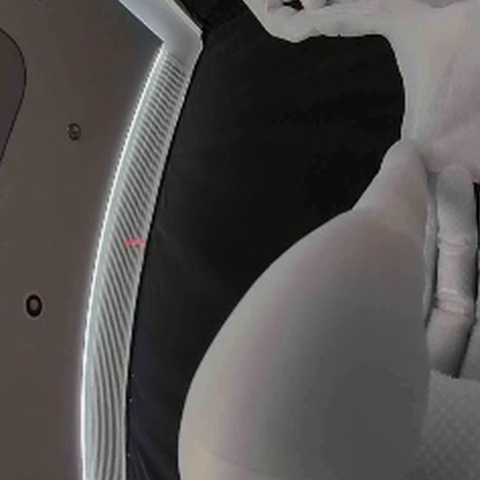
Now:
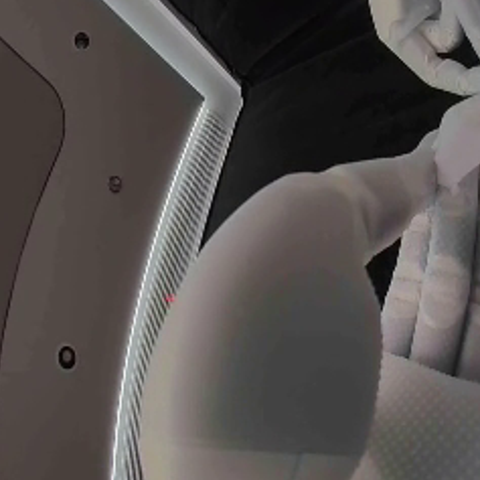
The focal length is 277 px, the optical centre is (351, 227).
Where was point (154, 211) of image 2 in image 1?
[113, 155]
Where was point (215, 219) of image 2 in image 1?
[175, 163]
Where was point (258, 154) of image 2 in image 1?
[219, 99]
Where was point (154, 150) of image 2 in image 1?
[113, 95]
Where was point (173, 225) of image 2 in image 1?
[131, 168]
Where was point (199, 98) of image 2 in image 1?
[157, 42]
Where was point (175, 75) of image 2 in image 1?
[133, 20]
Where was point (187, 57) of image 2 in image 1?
[146, 2]
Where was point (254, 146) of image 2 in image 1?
[210, 88]
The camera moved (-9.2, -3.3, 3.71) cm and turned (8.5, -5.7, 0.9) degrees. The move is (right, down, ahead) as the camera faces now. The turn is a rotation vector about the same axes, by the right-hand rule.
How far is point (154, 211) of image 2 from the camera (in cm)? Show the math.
In image 1: (113, 155)
Lens distortion: too large to triangulate
Estimated depth ≈ 100.3 cm
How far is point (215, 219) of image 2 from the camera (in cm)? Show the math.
In image 1: (175, 163)
Lens distortion: too large to triangulate
Estimated depth ≈ 115.0 cm
